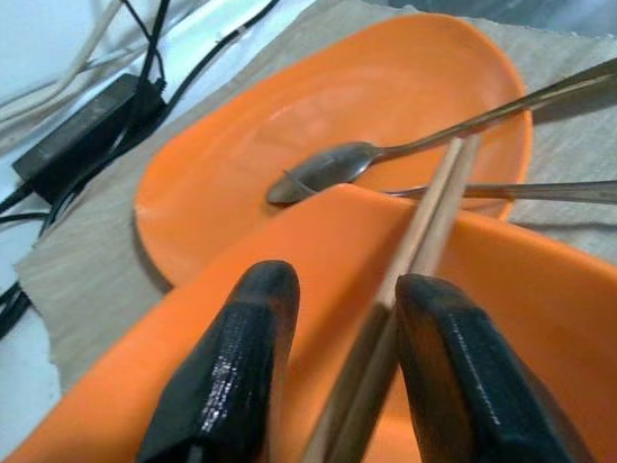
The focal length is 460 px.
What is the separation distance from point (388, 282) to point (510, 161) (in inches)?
4.40

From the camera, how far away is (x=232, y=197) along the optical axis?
0.27 meters

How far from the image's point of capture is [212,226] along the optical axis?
0.25 m

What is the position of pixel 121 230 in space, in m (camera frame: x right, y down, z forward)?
(-0.118, 0.000, 0.286)

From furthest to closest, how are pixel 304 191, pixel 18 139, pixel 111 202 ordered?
pixel 18 139 > pixel 111 202 > pixel 304 191

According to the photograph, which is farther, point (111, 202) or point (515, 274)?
point (111, 202)

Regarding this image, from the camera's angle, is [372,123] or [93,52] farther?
[93,52]

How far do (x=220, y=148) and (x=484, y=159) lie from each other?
169 mm

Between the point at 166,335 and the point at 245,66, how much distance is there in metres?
0.29

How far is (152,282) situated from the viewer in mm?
250

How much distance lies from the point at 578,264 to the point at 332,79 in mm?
234

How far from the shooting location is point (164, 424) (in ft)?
0.19

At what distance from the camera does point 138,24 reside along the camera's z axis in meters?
0.40

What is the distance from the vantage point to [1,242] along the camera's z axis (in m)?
0.36

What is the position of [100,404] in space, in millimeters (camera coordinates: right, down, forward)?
(-69, 57, 147)

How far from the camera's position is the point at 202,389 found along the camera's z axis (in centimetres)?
6.1

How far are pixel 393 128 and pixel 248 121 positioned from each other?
107 mm

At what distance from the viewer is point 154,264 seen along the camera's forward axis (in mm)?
257

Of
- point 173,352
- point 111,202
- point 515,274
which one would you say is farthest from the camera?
point 111,202

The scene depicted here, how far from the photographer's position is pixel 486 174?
20.2 cm

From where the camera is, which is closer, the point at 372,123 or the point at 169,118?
the point at 372,123

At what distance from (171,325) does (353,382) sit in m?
0.09

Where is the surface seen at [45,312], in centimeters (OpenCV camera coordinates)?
(-15.7, 4.9, 26.8)
